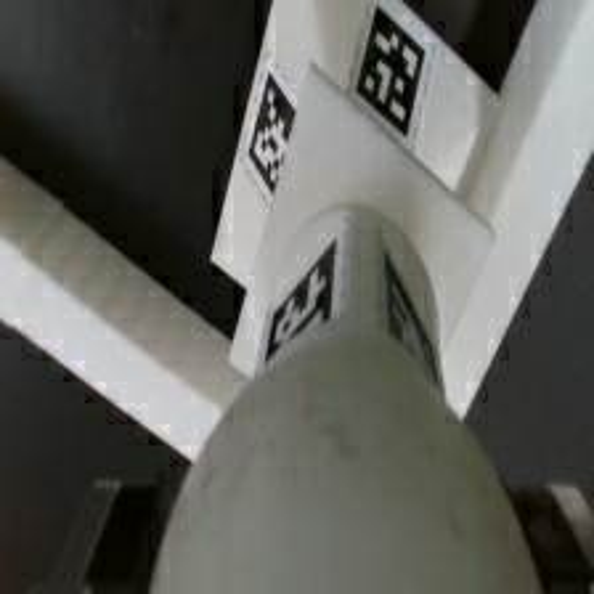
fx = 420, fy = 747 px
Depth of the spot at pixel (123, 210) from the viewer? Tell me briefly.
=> 18.5cm, roughly.
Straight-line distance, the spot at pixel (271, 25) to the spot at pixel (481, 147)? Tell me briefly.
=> I'd say 8.1cm.
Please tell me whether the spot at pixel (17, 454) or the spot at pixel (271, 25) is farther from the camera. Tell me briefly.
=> Looks like the spot at pixel (17, 454).
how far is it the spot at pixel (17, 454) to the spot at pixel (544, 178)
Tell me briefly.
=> Approximately 25.9cm.
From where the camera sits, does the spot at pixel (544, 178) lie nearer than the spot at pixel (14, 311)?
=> Yes
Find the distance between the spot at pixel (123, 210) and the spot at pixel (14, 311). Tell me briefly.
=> Close to 4.7cm.
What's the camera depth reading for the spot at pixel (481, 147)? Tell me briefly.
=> Its depth is about 15.4cm.
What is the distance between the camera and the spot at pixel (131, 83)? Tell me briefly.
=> Looks like 17.0cm.
